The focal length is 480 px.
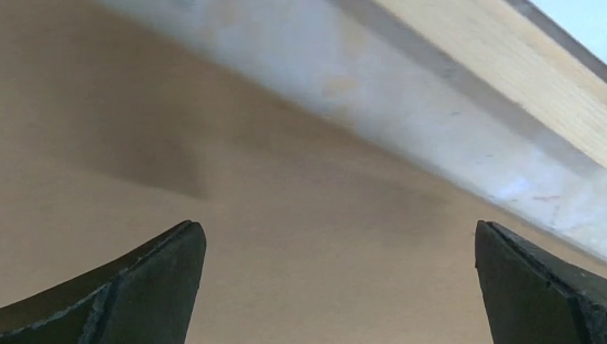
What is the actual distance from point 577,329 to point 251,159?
0.360ft

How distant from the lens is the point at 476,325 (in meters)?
0.203

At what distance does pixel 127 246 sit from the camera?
18.0 cm

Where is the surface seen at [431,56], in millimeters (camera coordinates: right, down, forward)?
(40, -36, 146)

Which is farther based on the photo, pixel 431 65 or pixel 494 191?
pixel 494 191

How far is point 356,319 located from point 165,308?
0.338 ft

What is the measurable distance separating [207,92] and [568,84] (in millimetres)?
107

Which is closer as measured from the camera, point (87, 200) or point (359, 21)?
point (359, 21)

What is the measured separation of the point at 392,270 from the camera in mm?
187

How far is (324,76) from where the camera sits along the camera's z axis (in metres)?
0.149

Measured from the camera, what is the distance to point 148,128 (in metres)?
0.157

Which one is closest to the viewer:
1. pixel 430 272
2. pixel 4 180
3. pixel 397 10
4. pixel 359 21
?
pixel 397 10

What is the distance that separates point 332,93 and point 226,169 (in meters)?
0.045

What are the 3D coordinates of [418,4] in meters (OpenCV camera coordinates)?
(0.029, -0.042, 0.119)

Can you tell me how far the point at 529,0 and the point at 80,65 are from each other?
13.6 cm

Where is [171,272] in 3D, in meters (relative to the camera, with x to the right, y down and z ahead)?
(-0.033, 0.025, 0.123)

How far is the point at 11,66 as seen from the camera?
0.148m

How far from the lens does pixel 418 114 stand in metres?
0.155

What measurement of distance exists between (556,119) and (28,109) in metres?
0.161

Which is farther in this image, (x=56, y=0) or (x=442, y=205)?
(x=442, y=205)

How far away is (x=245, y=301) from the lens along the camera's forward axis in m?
0.194

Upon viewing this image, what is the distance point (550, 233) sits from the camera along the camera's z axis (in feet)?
0.589

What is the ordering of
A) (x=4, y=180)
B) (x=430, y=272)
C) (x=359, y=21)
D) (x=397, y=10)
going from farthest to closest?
(x=430, y=272)
(x=4, y=180)
(x=359, y=21)
(x=397, y=10)
